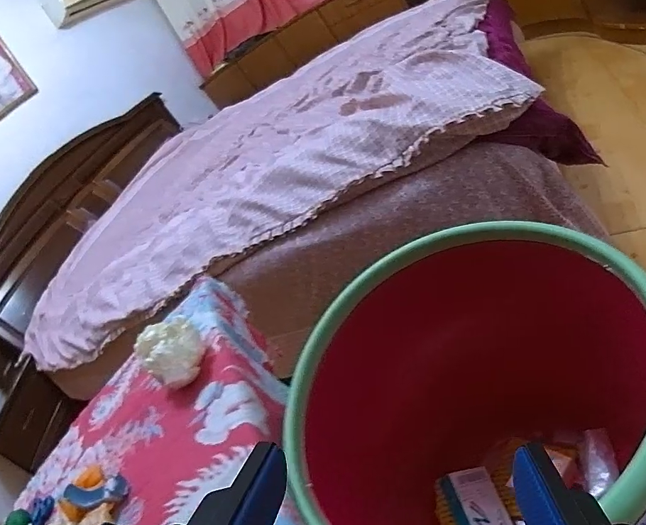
Along the viewing axis, the point at (x=161, y=214) lies beyond the point at (x=227, y=204) by 24 in.
Along the viewing axis, the point at (x=324, y=194) lies beyond the point at (x=506, y=211) by 5 in.
In this image, the depth of the point at (x=451, y=54) is roughly 24 in.
The picture puts the point at (x=571, y=382) at a depth of 13 in.
The distance from the camera to the point at (x=453, y=384) is 14 in.
Straight-line distance, the point at (x=506, y=211) to the point at (x=453, y=384): 12 in.
